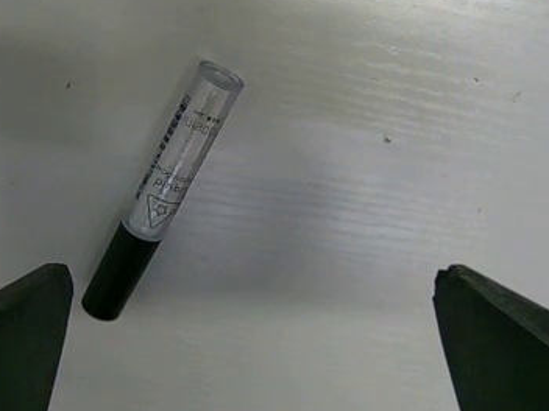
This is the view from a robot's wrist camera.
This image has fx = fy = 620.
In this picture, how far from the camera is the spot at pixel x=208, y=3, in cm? about 17.0 cm
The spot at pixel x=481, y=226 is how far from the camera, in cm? about 20.7 cm
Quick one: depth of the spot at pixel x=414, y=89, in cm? about 18.4 cm
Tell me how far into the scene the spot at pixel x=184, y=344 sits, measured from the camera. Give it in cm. about 22.0 cm
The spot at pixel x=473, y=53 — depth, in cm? about 18.1 cm
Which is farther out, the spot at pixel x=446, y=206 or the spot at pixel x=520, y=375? the spot at pixel x=446, y=206
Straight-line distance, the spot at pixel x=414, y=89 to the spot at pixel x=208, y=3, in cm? about 6.6 cm
